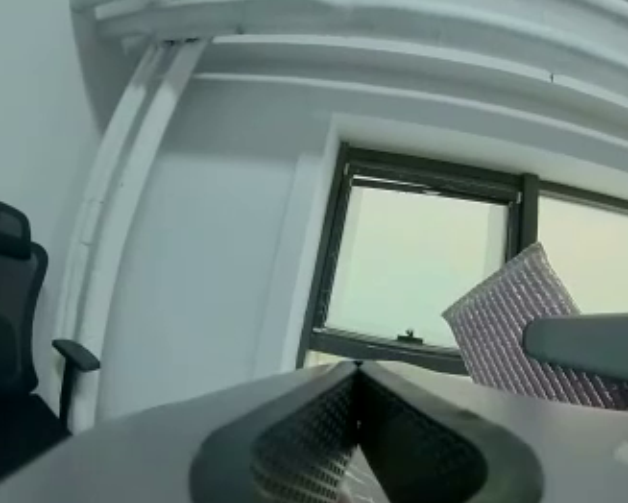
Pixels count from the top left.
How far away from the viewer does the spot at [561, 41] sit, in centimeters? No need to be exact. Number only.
59
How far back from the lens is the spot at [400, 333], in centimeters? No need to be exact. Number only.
126
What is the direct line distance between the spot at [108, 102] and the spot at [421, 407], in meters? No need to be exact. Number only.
1.73
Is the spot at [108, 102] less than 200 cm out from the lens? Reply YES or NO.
YES
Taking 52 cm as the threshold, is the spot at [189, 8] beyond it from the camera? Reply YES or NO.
YES
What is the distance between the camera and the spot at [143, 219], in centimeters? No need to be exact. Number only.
117
